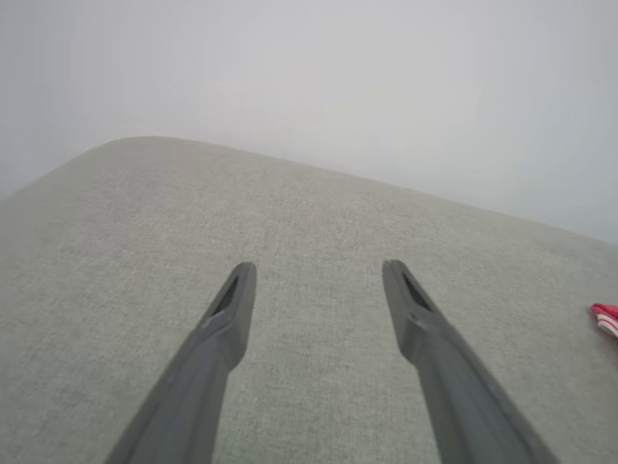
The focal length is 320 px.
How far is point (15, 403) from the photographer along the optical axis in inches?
6.01

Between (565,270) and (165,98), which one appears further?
(165,98)

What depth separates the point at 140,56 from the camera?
0.48 m

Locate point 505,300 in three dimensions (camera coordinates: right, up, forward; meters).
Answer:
(0.153, -0.053, 0.238)

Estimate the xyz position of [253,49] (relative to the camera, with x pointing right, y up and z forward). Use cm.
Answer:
(-8.4, 27.7, 47.1)

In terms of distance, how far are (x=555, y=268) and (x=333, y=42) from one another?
41.3 cm

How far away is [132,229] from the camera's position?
0.831 feet

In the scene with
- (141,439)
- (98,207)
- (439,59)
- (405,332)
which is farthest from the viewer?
(439,59)

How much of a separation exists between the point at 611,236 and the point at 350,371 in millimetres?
792

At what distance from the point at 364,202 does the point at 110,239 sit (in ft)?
0.74

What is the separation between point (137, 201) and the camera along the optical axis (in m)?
0.28

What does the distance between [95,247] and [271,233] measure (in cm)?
13.0

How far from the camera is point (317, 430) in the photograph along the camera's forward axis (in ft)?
0.54

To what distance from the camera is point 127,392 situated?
164mm

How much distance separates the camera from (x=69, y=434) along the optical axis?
147mm

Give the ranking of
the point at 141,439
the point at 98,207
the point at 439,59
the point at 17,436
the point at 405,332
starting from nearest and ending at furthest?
1. the point at 141,439
2. the point at 405,332
3. the point at 17,436
4. the point at 98,207
5. the point at 439,59

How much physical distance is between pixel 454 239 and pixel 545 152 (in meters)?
0.42

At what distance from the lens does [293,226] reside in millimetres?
280

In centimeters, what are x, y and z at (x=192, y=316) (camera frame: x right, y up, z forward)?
(-7.2, -5.2, 20.1)

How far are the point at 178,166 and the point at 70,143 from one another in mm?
377

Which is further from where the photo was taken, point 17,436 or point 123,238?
point 123,238

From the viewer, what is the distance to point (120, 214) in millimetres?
266

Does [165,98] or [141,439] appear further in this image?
[165,98]
